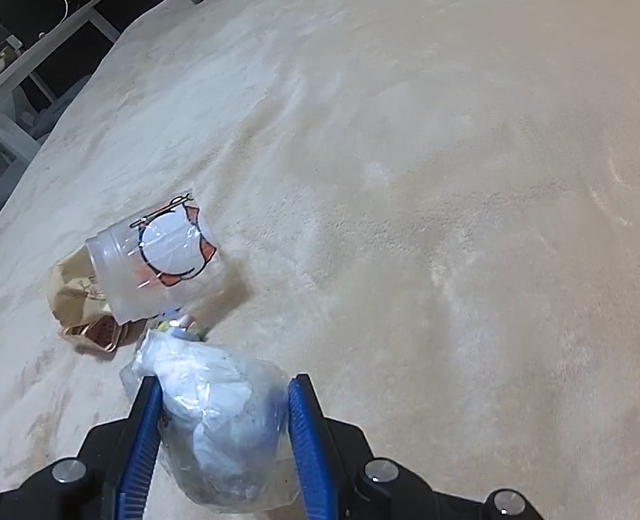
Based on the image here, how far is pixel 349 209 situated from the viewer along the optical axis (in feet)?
0.90

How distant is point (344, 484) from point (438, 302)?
143mm

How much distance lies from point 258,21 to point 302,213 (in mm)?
516

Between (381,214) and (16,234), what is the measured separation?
59.4cm

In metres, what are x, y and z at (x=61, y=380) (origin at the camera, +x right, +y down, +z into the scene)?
(-0.204, 0.098, 0.297)

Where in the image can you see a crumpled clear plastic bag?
(221, 431)

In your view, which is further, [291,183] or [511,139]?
[291,183]

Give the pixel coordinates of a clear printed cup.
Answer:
(153, 267)

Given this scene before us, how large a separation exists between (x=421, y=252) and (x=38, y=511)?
21.0 cm

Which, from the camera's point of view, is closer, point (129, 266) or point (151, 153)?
point (129, 266)

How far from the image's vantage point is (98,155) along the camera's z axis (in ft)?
1.97

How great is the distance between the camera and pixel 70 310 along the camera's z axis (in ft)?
0.86

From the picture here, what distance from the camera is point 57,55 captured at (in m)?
1.63

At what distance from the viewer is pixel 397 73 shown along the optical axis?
34.9cm

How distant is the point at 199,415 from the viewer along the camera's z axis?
0.348ft

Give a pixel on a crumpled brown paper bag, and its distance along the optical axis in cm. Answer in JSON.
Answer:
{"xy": [75, 299], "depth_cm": 26.1}

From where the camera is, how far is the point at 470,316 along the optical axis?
197 millimetres

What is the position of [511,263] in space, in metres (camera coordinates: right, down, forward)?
(0.096, 0.001, 0.204)

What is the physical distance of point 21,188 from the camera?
75.2 cm

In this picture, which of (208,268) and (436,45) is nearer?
(208,268)
